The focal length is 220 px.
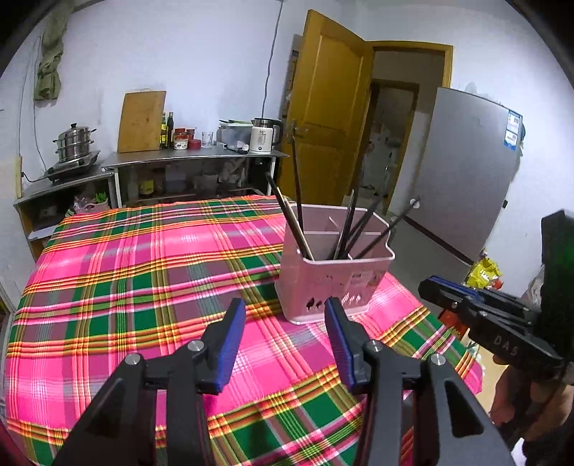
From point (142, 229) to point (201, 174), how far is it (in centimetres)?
119.8

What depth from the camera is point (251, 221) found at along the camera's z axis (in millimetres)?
545

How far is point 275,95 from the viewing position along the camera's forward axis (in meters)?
1.540

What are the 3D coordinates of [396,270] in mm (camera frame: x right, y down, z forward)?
(657, 139, 1163)

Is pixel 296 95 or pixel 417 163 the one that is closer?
pixel 296 95

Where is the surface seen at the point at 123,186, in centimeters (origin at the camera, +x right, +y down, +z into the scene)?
(-103.4, -38.9, 111.4)

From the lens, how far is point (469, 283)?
0.917 meters

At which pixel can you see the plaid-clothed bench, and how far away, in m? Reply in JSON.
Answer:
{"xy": [144, 272], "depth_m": 0.321}

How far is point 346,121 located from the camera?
64.70 inches

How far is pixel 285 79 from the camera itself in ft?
4.874

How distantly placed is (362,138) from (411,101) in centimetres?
100.9

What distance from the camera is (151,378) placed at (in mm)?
60

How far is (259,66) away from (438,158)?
4.785 feet

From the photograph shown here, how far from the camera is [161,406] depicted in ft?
0.527

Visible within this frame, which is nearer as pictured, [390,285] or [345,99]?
[390,285]

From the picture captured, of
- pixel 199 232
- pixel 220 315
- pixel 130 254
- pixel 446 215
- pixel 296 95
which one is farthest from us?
pixel 296 95

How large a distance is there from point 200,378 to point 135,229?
0.489 m

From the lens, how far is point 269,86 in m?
1.466
